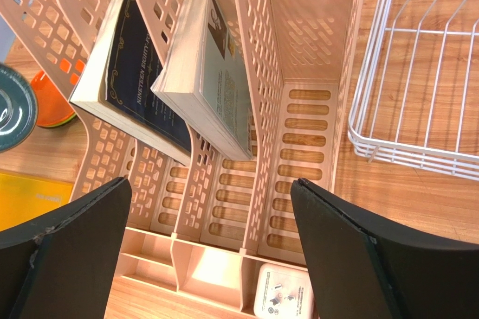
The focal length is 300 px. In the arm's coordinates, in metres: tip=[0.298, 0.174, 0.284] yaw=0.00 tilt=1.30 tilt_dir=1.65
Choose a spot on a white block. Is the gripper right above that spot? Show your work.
White block: at (283, 299)
Going straight down, the gripper lands at: (270, 242)
Gap right in the image: about 0.015 m
Gap up in the image: about -0.063 m
Image right, in the arm's axes = (cos(yaw), sin(yaw)) = (cos(0.00), sin(0.00)) = (1.000, 0.000)
Image up, in the arm's axes = (-sin(yaw), cos(yaw)) = (0.000, 1.000)
Move = gap right * image right + gap up * image up = 0.015 * (1.000, 0.000) + (-0.063) * (0.000, 1.000) = (0.015, -0.063) m
Target = tip + move = (0.298, 0.174) + (0.015, -0.063) = (0.313, 0.111) m
Distance to move = sqrt(0.015^2 + (-0.063)^2) = 0.065 m
Lined up (within 0.02 m)? 0.065 >= 0.02, so no
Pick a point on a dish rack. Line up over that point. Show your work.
Dish rack: at (432, 82)
Going straight down, the gripper lands at: (270, 242)
Gap right in the image: about 0.229 m
Gap up in the image: about 0.195 m
Image right, in the arm's axes = (cos(yaw), sin(yaw)) = (cos(0.00), sin(0.00)) = (1.000, 0.000)
Image up, in the arm's axes = (-sin(yaw), cos(yaw)) = (0.000, 1.000)
Move = gap right * image right + gap up * image up = 0.229 * (1.000, 0.000) + 0.195 * (0.000, 1.000) = (0.229, 0.195) m
Target = tip + move = (0.298, 0.174) + (0.229, 0.195) = (0.527, 0.369) m
Distance to move = sqrt(0.229^2 + 0.195^2) = 0.301 m
Lined up before moving (within 0.02 m)? 0.301 >= 0.02, so no
